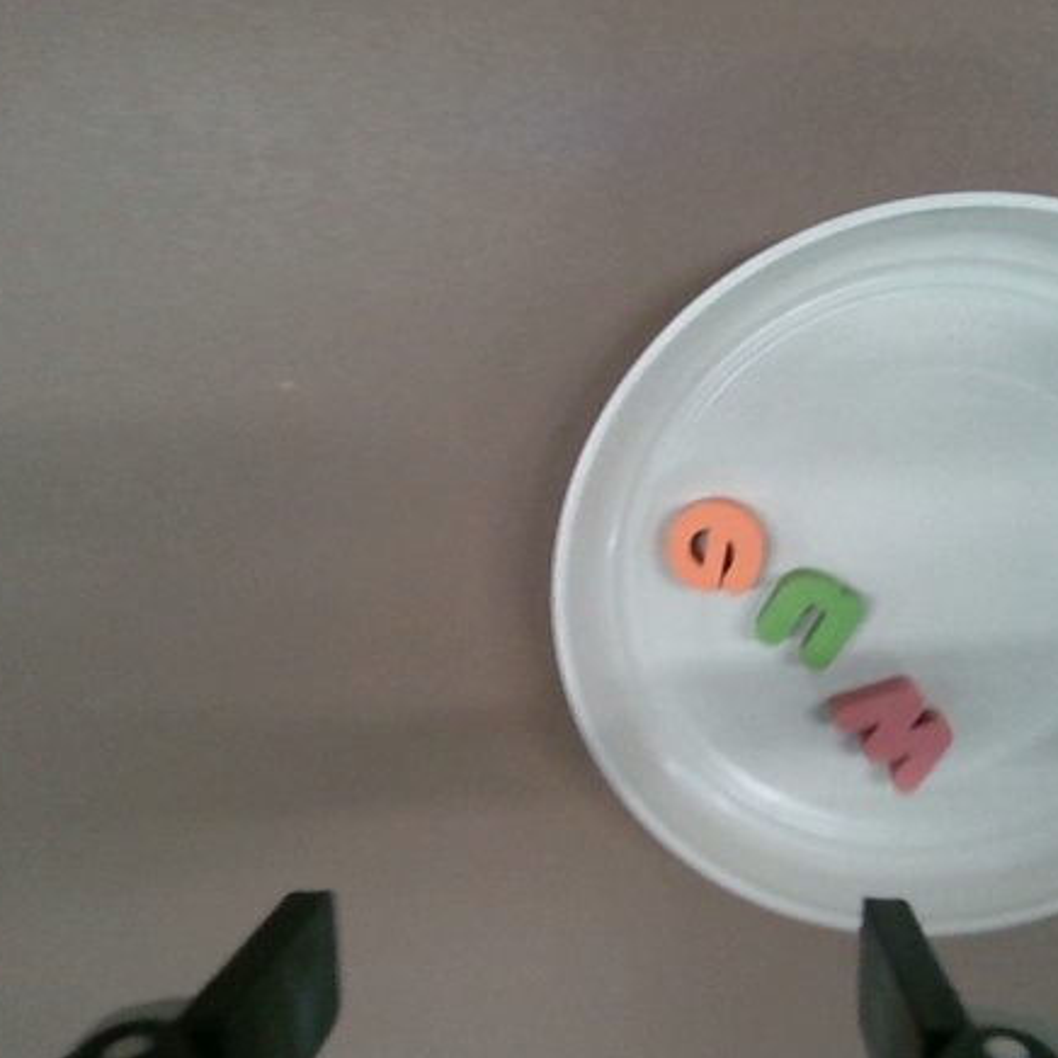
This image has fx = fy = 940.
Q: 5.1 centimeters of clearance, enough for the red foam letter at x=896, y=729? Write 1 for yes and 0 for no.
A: 1
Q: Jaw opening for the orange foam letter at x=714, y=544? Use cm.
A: roughly 2.6 centimeters
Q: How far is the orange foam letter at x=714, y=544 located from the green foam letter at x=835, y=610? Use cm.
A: approx 3.8 centimeters
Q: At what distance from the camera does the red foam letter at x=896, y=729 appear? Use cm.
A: 26.6 centimeters.
